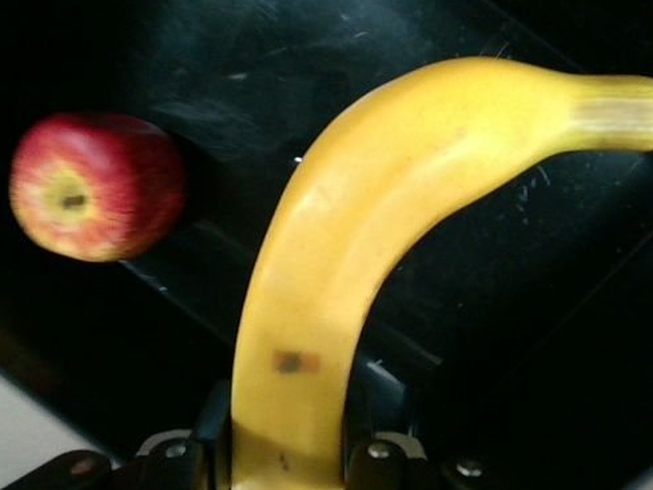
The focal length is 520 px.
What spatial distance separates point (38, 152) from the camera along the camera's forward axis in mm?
216

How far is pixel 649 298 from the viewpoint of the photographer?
0.210m

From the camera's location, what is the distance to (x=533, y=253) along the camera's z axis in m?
0.244

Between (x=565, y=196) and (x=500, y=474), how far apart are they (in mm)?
159

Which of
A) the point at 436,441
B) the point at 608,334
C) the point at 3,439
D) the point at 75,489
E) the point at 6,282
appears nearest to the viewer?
the point at 75,489

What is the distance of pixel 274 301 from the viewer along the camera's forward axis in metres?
0.133

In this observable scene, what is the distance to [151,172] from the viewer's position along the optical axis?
22.6 centimetres

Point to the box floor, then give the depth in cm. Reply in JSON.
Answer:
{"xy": [293, 19], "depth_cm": 23.7}

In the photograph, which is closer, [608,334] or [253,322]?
[253,322]

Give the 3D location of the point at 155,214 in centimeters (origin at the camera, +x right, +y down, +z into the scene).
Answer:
(-7.7, -1.4, 23.1)

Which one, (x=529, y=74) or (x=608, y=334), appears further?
(x=608, y=334)

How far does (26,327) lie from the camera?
233 mm

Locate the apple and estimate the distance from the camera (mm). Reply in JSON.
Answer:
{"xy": [95, 187], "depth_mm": 213}

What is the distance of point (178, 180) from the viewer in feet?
0.807

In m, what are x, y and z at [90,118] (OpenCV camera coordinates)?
(-0.104, -0.056, 0.225)

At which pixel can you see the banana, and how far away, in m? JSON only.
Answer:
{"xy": [345, 246], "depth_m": 0.127}

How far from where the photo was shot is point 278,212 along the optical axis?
134mm

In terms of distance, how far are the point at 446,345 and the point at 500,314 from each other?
3.1 cm

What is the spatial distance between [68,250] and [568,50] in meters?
0.228

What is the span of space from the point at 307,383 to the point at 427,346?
146 mm
